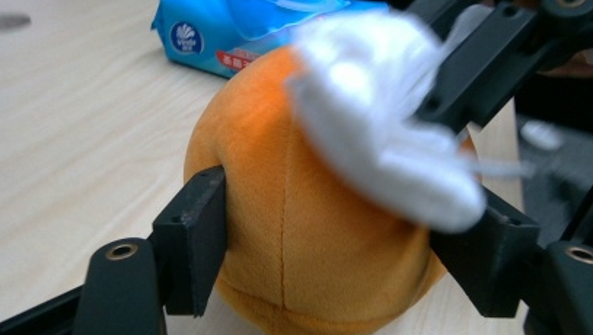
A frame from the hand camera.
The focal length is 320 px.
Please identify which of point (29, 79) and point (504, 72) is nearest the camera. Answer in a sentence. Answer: Between point (29, 79) and point (504, 72), the one closer to the camera is point (504, 72).
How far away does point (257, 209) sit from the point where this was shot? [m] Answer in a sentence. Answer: Seen from the camera, point (257, 209) lies at a depth of 0.080 metres.
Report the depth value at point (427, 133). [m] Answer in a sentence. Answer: From the look of it, point (427, 133) is 0.062 metres from the camera.
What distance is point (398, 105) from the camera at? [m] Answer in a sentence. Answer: In camera coordinates, point (398, 105) has a depth of 0.063 metres.
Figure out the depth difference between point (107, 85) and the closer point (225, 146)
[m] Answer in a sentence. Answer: In this image, point (107, 85) is behind point (225, 146) by roughly 0.187 metres.
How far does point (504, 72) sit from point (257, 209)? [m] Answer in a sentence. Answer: Point (504, 72) lies at a distance from point (257, 209) of about 0.067 metres.
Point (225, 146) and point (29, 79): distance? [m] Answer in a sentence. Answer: Point (225, 146) and point (29, 79) sit about 0.283 metres from each other.
